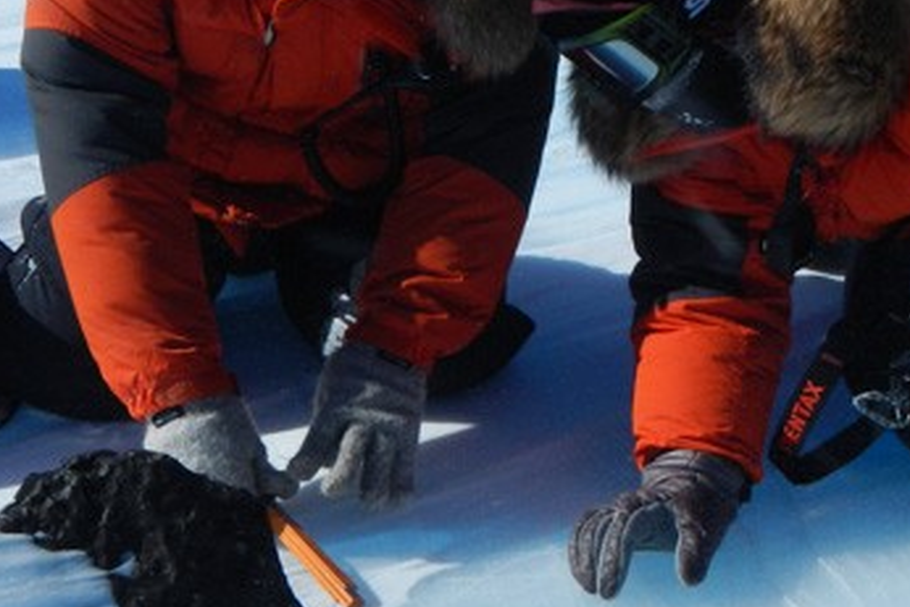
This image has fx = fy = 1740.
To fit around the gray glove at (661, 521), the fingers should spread 0.4 feet.
